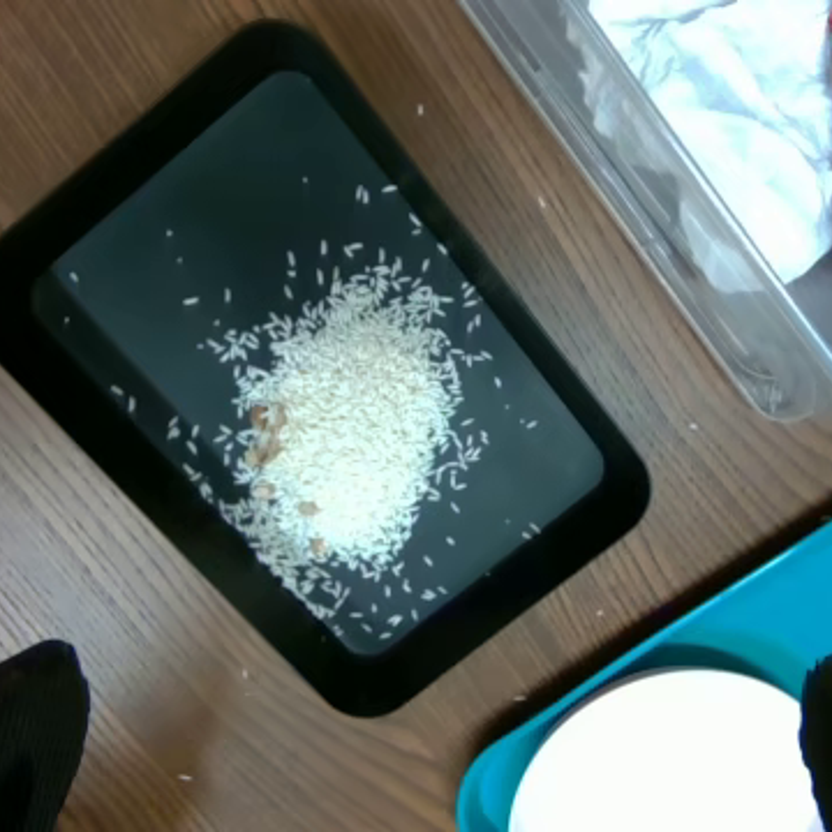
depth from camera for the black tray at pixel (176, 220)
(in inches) 13.4 in
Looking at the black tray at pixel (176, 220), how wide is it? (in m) 0.206 m
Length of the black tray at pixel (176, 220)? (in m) 0.297 m
